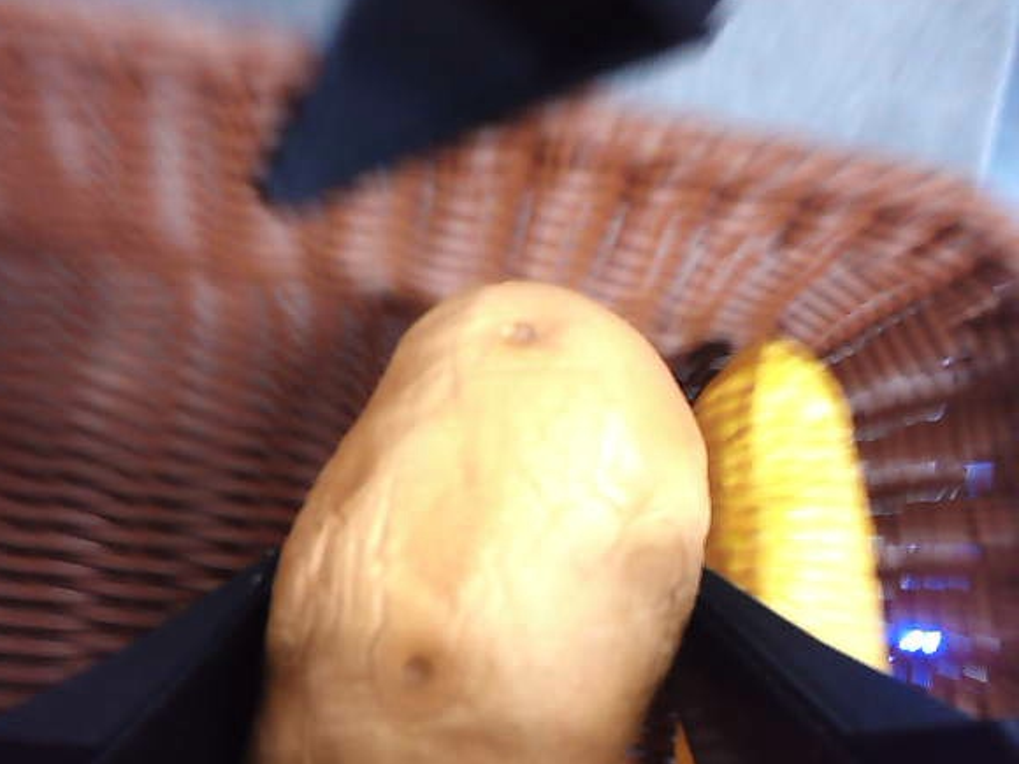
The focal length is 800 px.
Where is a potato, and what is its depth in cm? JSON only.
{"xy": [485, 569], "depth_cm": 8.4}
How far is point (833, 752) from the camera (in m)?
0.079
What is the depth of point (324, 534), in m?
0.093
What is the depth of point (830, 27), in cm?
36.1
